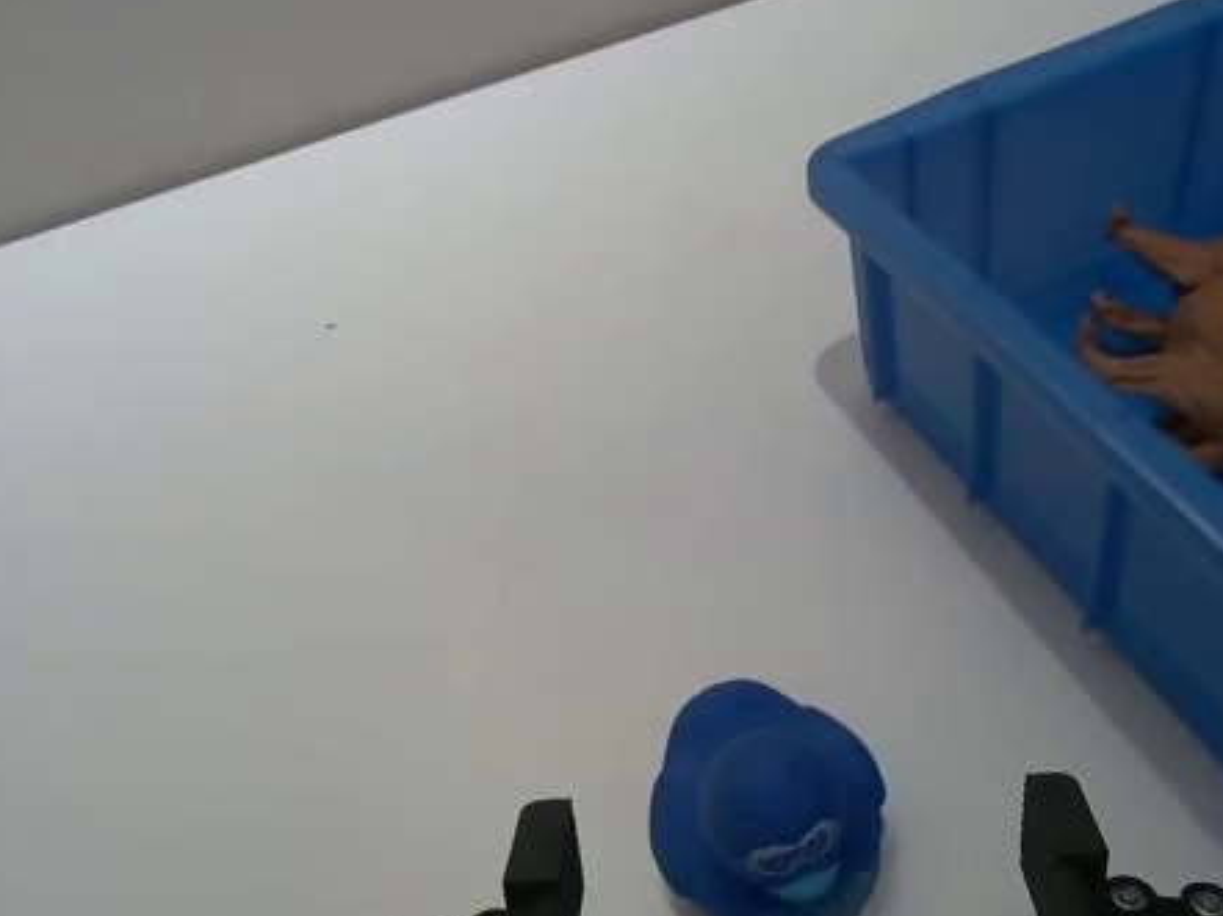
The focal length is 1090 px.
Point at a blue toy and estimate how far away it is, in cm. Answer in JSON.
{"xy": [770, 792], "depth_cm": 18.8}
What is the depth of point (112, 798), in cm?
25.9
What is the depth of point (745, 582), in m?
0.278
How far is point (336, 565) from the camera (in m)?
0.301
